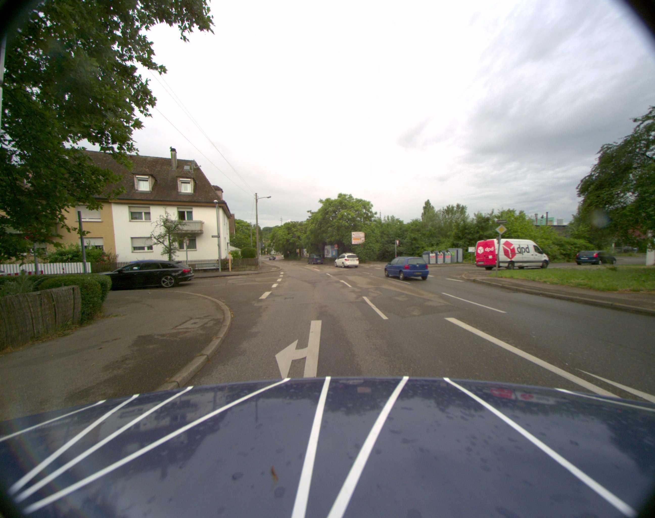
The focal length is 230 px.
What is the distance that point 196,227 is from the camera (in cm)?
2211

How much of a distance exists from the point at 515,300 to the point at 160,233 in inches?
1059

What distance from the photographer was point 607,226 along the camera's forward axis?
10.8m

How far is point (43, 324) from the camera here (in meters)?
4.18

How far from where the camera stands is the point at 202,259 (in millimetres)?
23305

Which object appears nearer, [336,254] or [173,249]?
[173,249]

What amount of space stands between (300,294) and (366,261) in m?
24.5

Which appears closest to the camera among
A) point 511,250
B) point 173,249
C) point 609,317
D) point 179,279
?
point 609,317

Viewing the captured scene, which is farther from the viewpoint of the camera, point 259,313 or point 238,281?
point 238,281

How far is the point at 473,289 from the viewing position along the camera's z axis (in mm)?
10643

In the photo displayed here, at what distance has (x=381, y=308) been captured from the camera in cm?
726

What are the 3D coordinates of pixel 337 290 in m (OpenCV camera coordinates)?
(0.44, 1.40, 10.95)

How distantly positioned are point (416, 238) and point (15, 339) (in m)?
38.2

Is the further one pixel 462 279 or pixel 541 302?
pixel 462 279

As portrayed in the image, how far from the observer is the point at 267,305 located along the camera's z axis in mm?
8171

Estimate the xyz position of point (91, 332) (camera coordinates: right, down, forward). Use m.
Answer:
(-5.22, 1.56, 5.07)

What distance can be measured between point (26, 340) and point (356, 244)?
116 ft

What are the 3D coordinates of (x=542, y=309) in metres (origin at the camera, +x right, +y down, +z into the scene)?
(6.49, 1.45, 6.98)

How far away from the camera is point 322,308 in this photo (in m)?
7.38

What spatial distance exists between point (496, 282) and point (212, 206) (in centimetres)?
2434

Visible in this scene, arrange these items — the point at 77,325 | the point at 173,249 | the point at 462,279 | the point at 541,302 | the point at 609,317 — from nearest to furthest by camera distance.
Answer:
the point at 77,325
the point at 609,317
the point at 541,302
the point at 462,279
the point at 173,249

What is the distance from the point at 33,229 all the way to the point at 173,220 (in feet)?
60.8

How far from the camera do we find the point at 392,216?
52567mm
